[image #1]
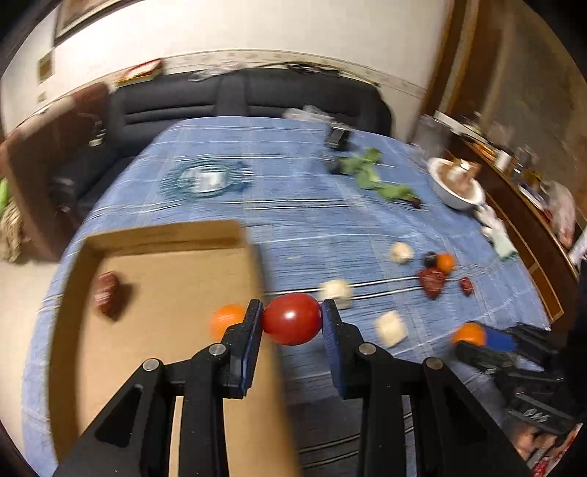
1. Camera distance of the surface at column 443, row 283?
240 millimetres
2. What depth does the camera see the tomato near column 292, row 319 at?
106 millimetres
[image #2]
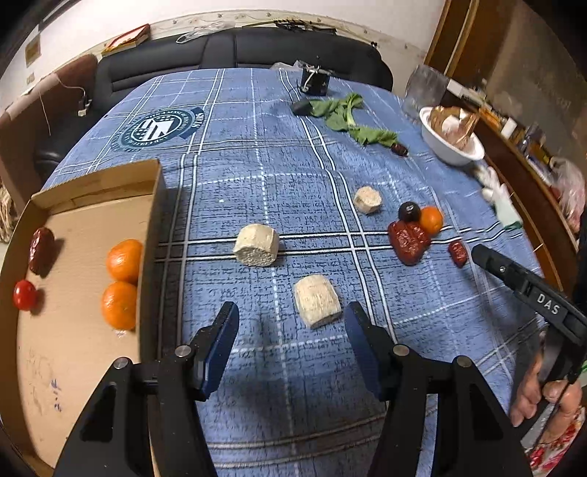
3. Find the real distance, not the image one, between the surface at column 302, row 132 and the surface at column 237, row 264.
215 millimetres
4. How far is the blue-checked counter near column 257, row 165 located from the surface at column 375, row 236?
137 millimetres
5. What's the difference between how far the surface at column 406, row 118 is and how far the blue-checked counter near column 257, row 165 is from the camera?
176 millimetres
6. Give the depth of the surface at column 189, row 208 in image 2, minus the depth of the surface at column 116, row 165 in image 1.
-789 millimetres
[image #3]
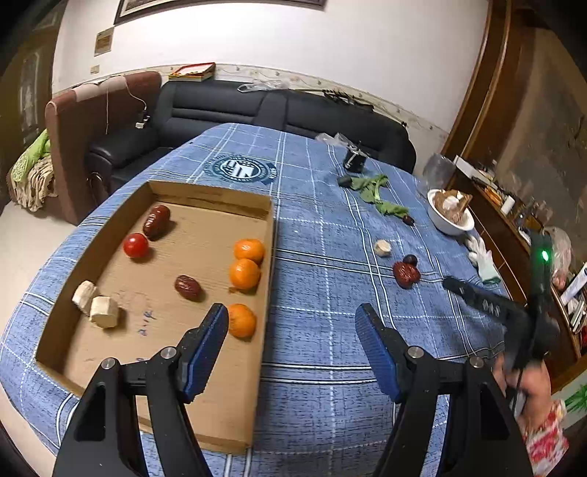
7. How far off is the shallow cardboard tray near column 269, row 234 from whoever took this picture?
273 millimetres
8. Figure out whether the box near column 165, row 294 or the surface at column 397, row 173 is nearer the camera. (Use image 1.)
The box near column 165, row 294
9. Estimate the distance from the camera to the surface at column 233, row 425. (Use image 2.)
106 millimetres
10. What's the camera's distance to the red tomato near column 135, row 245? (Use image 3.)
213 millimetres
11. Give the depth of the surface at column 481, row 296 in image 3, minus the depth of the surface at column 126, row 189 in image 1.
-129 millimetres
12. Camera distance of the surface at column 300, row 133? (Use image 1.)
523 millimetres
